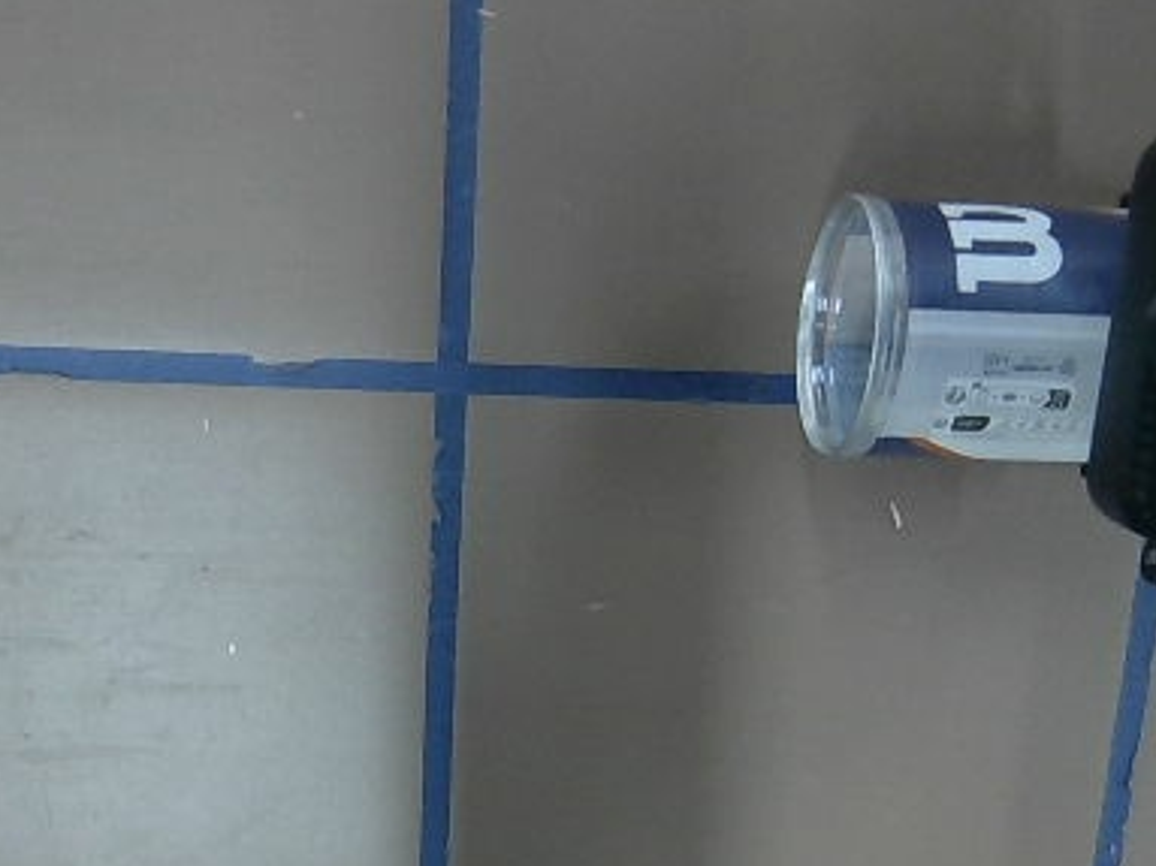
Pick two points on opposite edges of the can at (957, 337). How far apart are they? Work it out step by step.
True size ≈ 6.6 cm
Endpoints: (949, 450), (967, 203)
Apparent size = sqrt((967 - 949)^2 + (450 - 203)^2) = 248 px
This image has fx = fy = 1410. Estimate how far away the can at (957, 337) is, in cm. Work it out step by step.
Distance = focal length * true size / apparent size = 1410 * 6.6 / 248 = 37.5 cm
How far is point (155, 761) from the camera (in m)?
0.48
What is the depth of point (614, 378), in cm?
45.8
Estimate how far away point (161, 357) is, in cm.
44.9
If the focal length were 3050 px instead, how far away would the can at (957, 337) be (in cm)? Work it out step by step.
Distance = focal length * true size / apparent size = 3050 * 6.6 / 248 = 81.2 cm
